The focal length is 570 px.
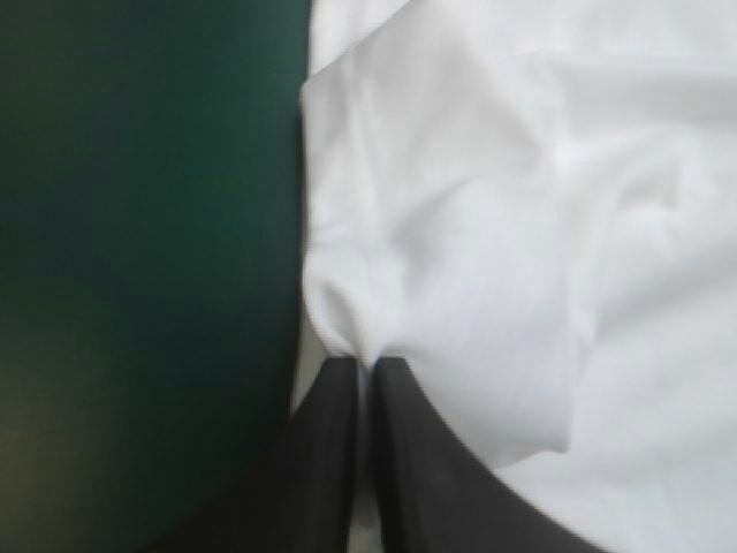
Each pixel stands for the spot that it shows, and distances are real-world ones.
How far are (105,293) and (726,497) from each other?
8.75 inches

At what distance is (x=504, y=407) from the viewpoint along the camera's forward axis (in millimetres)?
160

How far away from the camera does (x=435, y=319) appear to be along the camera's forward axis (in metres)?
0.152

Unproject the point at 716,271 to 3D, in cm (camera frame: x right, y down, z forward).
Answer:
(12.9, 0.8, 21.0)

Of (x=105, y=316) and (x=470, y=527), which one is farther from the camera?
(x=105, y=316)

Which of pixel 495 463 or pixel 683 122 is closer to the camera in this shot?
pixel 495 463

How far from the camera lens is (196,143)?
0.676 ft

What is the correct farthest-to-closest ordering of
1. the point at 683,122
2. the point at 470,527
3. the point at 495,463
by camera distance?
the point at 683,122, the point at 495,463, the point at 470,527

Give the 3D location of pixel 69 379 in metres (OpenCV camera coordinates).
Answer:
(-0.094, 0.042, 0.184)

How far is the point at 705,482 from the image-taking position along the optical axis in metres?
0.197

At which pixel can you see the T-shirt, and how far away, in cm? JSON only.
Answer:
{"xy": [461, 230], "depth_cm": 16.5}

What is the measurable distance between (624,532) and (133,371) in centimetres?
16.9

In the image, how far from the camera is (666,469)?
0.642 feet

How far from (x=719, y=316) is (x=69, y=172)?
0.780ft

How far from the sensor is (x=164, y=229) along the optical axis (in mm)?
198

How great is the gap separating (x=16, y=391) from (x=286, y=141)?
121mm

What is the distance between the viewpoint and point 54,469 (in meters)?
0.178

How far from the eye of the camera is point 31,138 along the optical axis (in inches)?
7.85
